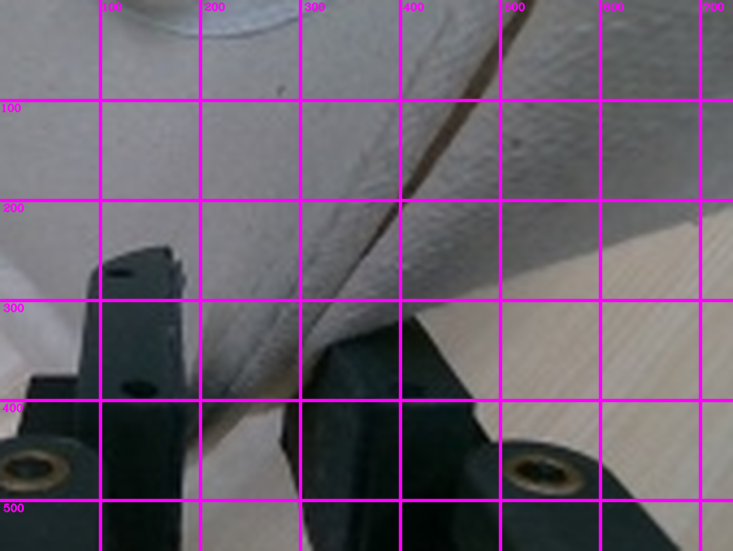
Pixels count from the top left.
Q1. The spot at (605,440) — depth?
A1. 244 millimeters

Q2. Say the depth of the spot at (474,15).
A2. 71 millimeters

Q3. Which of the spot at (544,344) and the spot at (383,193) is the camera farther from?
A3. the spot at (544,344)

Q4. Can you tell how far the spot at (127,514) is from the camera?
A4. 79 millimeters

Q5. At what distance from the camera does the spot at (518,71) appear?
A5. 73 millimeters

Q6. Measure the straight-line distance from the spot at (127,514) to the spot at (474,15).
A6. 49 millimeters

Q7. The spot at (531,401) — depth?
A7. 250 millimeters

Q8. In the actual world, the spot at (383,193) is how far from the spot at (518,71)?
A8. 15 millimeters

